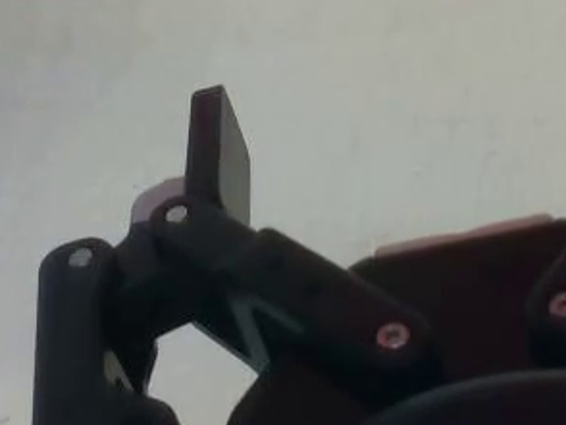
Prompt: Estimate the distance from the camera to the spot at pixel (399, 212). Answer in a sentence.
Response: Along the camera's viewing axis, the spot at pixel (399, 212) is 48.2 cm out.

Prompt: Pick the farther one: the spot at pixel (170, 72) or the spot at pixel (206, 364). Answer in a sentence.
Response: As for the spot at pixel (170, 72) and the spot at pixel (206, 364), the farther away is the spot at pixel (206, 364).

Prompt: Could you estimate how much farther the spot at pixel (441, 91) is from the camera than the spot at pixel (41, 43)? Answer in a sentence.
Response: Along the optical axis, the spot at pixel (441, 91) is offset behind the spot at pixel (41, 43) by 7.5 cm.

Prompt: How far does the spot at pixel (414, 39) lie from the point of view of this shot? Answer in a sentence.
Response: The z-distance from the camera to the spot at pixel (414, 39) is 41.4 cm.

Prompt: Estimate the distance from the camera to the spot at pixel (391, 93). Answer in a sentence.
Response: The z-distance from the camera to the spot at pixel (391, 93) is 42.9 cm.

Prompt: So how far is the spot at pixel (206, 364) from the spot at pixel (441, 91)? Answer in a sentence.
Response: The real-world distance between the spot at pixel (206, 364) and the spot at pixel (441, 91) is approximately 16.5 cm.

